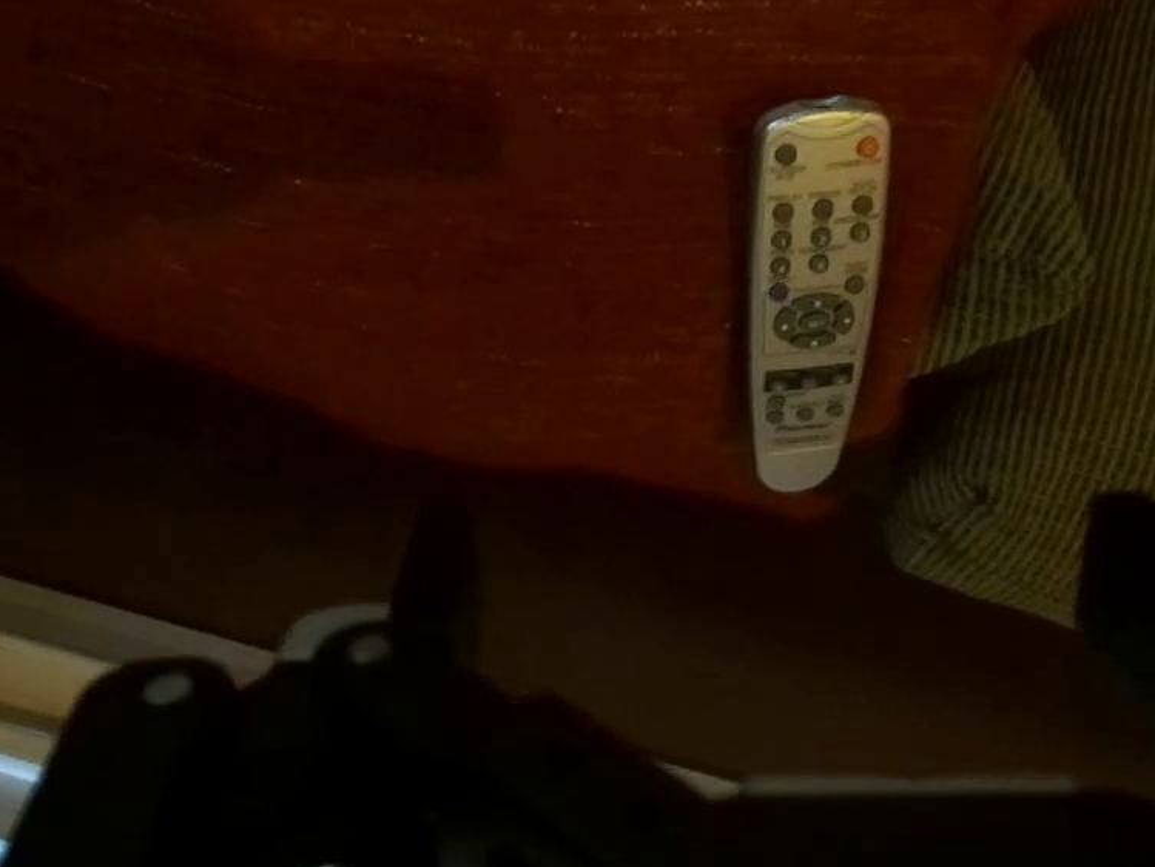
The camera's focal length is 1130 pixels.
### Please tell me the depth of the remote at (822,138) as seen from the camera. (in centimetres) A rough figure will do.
about 38 cm

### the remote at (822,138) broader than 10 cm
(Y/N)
N

